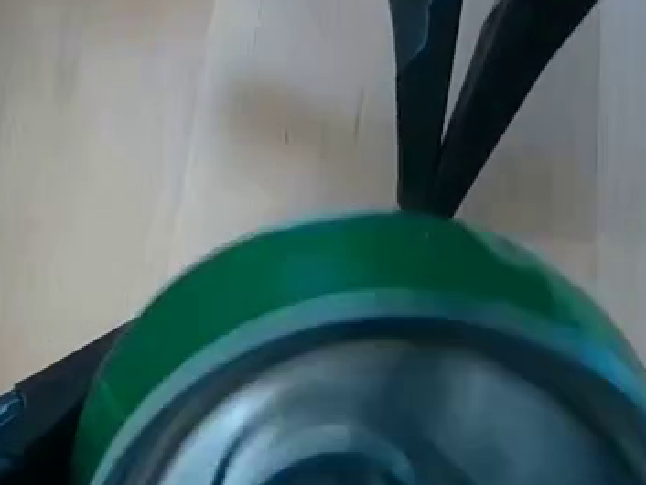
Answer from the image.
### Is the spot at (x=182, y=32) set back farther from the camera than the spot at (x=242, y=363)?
Yes

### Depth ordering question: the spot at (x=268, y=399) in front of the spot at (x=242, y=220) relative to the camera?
Yes

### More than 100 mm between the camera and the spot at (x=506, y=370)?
No

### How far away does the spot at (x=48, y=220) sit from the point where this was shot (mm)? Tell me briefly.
The camera is separated from the spot at (x=48, y=220) by 205 mm.

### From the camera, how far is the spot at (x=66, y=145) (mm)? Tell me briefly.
In this image, the depth of the spot at (x=66, y=145) is roughly 212 mm.

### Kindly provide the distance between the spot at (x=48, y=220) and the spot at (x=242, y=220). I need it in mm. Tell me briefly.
Going straight from the spot at (x=48, y=220) to the spot at (x=242, y=220) covers 70 mm.

